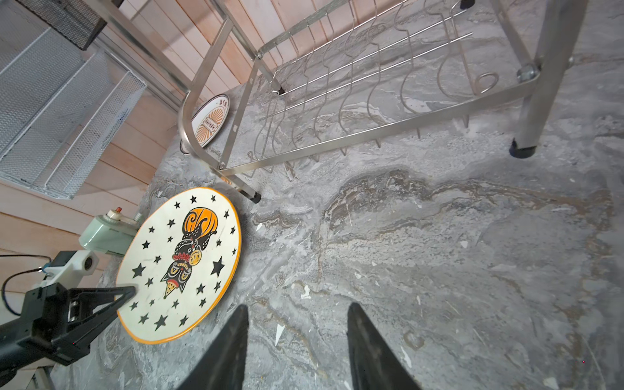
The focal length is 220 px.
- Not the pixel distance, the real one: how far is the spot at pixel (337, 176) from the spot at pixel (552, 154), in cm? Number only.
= 19.0
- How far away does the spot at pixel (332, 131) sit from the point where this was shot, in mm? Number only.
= 326
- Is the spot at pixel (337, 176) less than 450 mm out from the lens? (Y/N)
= Y
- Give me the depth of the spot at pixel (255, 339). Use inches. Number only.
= 9.7
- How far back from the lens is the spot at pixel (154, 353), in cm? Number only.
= 32.1
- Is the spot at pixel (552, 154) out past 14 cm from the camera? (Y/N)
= Y
